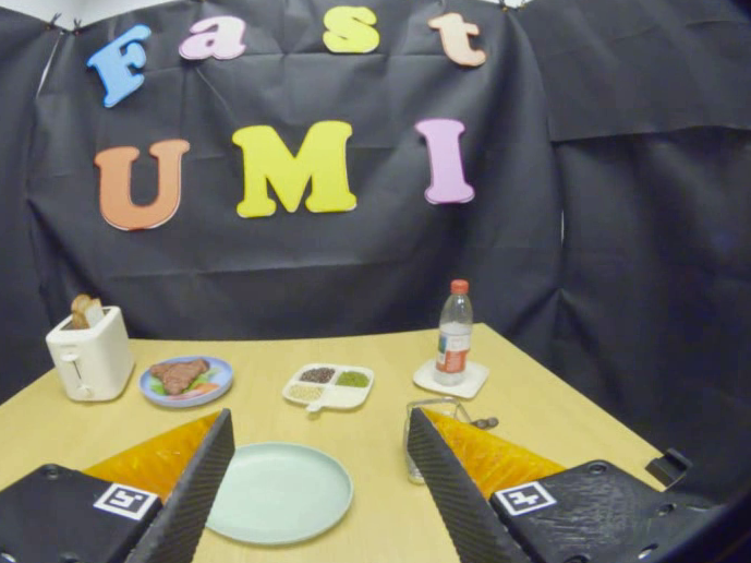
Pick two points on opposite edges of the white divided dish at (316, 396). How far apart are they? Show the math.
Real span ≈ 16.5 cm
Opposite edges: (283, 387), (371, 387)
Span in pixels = 371 − 283 = 88 px
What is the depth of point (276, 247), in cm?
100.9
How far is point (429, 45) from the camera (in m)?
0.927
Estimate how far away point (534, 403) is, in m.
0.508
